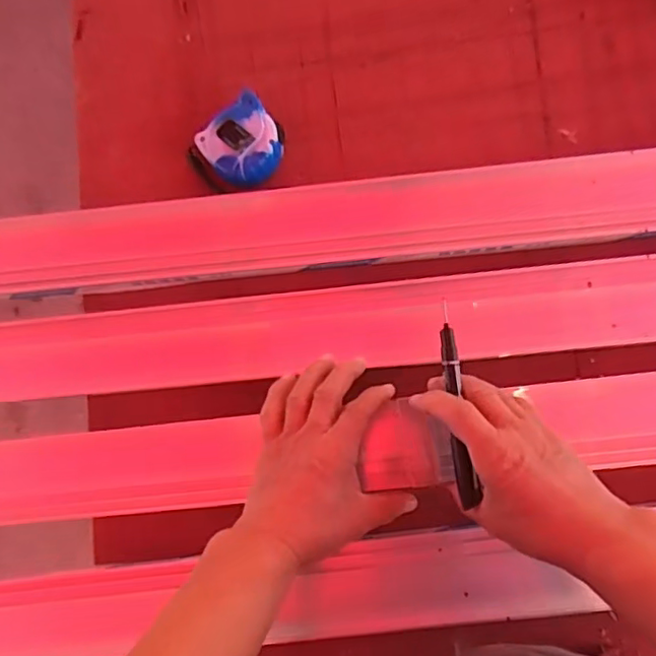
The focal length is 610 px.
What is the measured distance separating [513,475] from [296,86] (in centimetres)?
40.4

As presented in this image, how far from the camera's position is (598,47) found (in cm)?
54.5

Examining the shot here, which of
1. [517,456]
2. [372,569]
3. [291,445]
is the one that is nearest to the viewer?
[517,456]

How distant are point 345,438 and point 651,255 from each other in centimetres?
29.0

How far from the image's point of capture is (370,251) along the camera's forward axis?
0.540 meters

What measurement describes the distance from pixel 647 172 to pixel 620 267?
0.084m

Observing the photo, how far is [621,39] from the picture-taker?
0.543 meters

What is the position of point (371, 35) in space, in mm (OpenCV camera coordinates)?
(41, -281, 587)

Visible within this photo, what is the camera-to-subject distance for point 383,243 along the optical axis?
1.774ft

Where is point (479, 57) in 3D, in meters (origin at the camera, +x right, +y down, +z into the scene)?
(0.140, -0.250, 0.565)

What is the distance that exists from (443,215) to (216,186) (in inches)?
8.14

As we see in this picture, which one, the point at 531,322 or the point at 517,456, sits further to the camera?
the point at 531,322

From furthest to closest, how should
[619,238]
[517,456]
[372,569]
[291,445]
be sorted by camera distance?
[372,569] → [619,238] → [291,445] → [517,456]

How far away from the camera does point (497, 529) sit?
1.355 feet

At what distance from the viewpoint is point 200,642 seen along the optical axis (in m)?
0.334

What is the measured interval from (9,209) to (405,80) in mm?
1039

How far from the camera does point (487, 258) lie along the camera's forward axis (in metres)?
0.523

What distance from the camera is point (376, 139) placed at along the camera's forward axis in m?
0.566

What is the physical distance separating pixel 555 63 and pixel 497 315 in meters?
0.238

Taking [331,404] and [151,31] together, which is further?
[151,31]

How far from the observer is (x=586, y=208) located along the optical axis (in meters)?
0.521

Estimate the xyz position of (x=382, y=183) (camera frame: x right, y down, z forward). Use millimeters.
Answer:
(49, -131, 556)

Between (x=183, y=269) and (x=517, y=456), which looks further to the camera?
(x=183, y=269)
